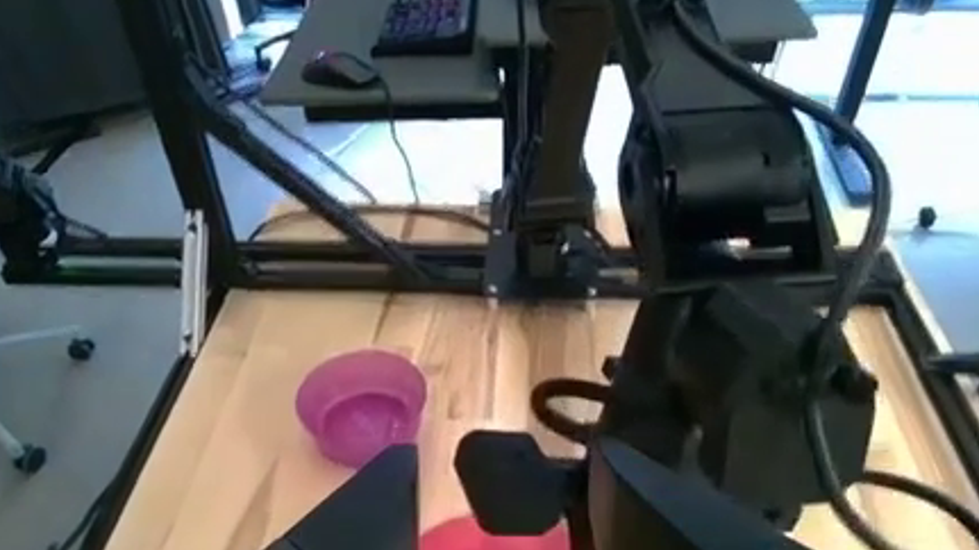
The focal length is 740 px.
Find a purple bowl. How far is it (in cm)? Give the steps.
Location: (362, 394)
Edges: (307, 430), (424, 375)
Span in pixels = √((424 - 307)² + (430 - 375)²) = 129 px
Real span ≈ 12.3 cm
Depth = focal length · real span / span in pixels = 740 · 12.3 / 129 = 70.6 cm
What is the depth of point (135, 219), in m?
2.59
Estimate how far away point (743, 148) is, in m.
0.32
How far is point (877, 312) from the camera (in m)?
0.78
